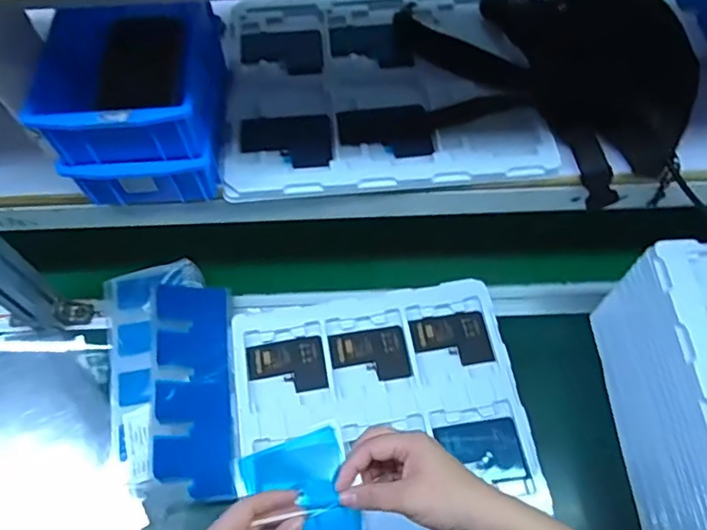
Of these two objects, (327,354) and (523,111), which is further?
(327,354)

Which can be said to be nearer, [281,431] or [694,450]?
[694,450]

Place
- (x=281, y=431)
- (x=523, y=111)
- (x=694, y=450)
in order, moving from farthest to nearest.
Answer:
(x=281, y=431) > (x=523, y=111) > (x=694, y=450)

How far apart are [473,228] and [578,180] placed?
21.4 centimetres

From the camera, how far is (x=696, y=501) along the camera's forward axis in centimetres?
52.2

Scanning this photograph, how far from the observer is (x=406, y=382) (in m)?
0.670

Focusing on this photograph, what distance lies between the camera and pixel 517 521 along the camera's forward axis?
16.79 inches

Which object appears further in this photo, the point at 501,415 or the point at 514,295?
the point at 514,295

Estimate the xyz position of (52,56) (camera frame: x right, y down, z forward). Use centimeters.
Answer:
(-26.1, -18.0, 48.6)

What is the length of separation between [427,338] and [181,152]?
36.5 cm

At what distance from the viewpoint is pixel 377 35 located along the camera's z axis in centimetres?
63.2

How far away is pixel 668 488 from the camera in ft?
1.856

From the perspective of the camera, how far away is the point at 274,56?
2.073ft

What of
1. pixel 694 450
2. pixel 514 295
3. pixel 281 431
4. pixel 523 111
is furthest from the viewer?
pixel 514 295

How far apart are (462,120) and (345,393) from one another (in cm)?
32.9

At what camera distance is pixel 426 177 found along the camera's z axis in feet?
1.790

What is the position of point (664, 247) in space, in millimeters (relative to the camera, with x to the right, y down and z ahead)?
(305, -17, 576)

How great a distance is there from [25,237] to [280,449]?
0.367 m

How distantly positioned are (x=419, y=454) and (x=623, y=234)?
38.8 cm

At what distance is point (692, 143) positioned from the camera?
0.695 metres

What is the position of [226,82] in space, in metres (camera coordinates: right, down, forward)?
(-0.135, -0.194, 0.605)

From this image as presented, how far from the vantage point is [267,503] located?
17.20 inches

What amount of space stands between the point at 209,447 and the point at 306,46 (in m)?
0.460
